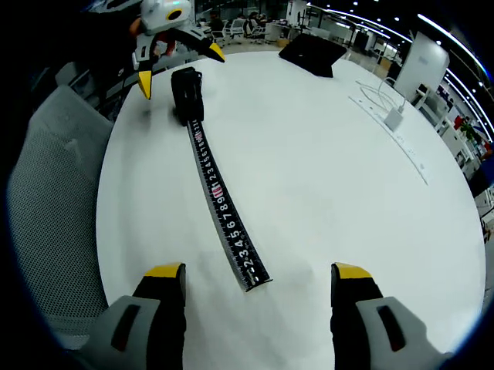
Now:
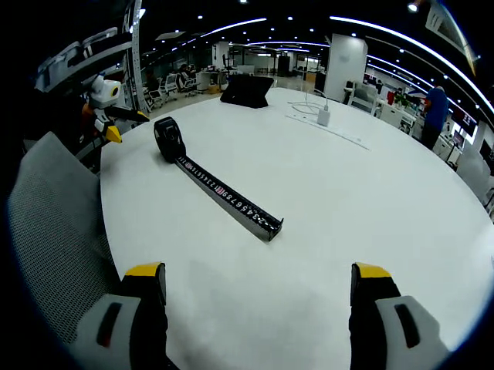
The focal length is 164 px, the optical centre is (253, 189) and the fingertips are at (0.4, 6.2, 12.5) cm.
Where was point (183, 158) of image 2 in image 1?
[197, 123]
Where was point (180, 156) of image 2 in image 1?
[194, 119]
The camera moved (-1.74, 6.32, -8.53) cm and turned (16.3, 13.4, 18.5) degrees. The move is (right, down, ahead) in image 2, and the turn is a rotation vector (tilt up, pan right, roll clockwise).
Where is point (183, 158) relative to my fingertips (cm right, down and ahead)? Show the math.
Match in image 1: (197, 123)
Lens distortion: small
Without the rotation = (197, 123) rotated by (-16.3, -13.4, -18.5) degrees = (142, 196)
Parallax in x = 142 - 183 = -41 px
Pixels from centre = 142 - 253 = -111 px
Depth = (focal length * move right - pixels from centre * move ahead) / parallax = (164 * (-1.74) - (-111) * (-8.53)) / (-41) = (-285.36 - 946.83) / (-41) = -1232.19 / (-41) = 30.1 cm
Right of the camera ~ -13.9 cm
Down from the camera ~ -6.2 cm
From the fingertips = (right, down, depth) - fingertips = (-13.9, -6.2, 30.1) - (0.4, 6.2, 12.5) = (-14.3, -12.4, 17.6) cm
Between the fingers? no
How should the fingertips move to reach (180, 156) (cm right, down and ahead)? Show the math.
Match in image 1: (194, 119)
Lens distortion: large, but it has little effect on this depth
Without the rotation = (194, 119) rotated by (-16.3, -13.4, -18.5) degrees = (138, 193)
Parallax in x = 138 - 180 = -42 px
Pixels from centre = 138 - 253 = -115 px
Depth = (focal length * move right - pixels from centre * move ahead) / parallax = (164 * (-1.74) - (-115) * (-8.53)) / (-42) = (-285.36 - 980.95) / (-42) = -1266.31 / (-42) = 30.2 cm
Right of the camera ~ -14.7 cm
Down from the camera ~ -6.6 cm
From the fingertips = (right, down, depth) - fingertips = (-14.7, -6.6, 30.2) - (0.4, 6.2, 12.5) = (-15.1, -12.8, 17.7) cm
Between the fingers? no
